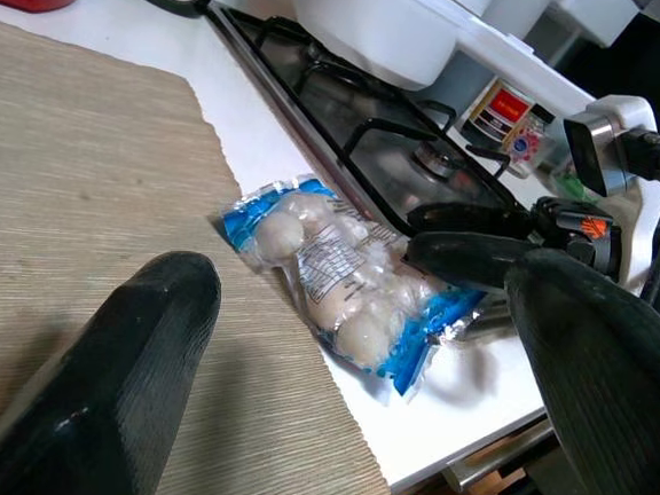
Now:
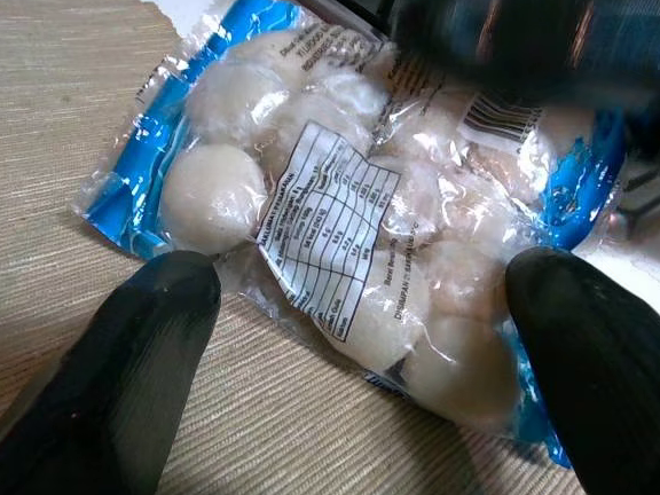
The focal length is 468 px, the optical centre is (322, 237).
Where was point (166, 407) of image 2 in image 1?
on the gripper
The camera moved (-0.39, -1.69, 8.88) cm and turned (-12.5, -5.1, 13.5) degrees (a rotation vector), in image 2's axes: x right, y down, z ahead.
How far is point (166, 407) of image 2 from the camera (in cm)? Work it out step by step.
Same point in image 1: it moves with the camera, so can't triangulate
Estimated depth ≈ 7.3 cm
